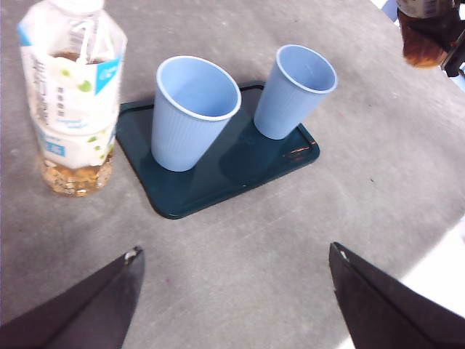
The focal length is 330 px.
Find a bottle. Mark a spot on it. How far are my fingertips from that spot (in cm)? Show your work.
Where the fingertips would meet: at (240, 254), depth ≈ 12.3 cm
Bottle: at (73, 46), depth ≈ 20.6 cm
Forward = object depth − fingertip depth = 20.6 − 12.3 = 8.3 cm
Right of the fingertips ≈ -10.3 cm
Down from the fingertips ≈ -10.9 cm
Total distance = √(forward² + right² + down²) = √(8.3² + (-10.3)² + (-10.9)²) = 17.1 cm
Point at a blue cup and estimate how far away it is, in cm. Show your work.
Location: (281, 107)
Edges: (281, 138), (313, 51)
Size in the image = √((313 − 281)² + (138 − 51)²) = 93 px
True size ≈ 12.3 cm
Distance = focal length × true size / size in the image = 330 × 12.3 / 93 = 43.6 cm
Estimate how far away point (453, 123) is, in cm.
72.1
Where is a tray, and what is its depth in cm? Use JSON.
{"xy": [243, 160], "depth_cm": 43.5}
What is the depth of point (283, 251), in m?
0.386
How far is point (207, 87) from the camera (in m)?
0.360
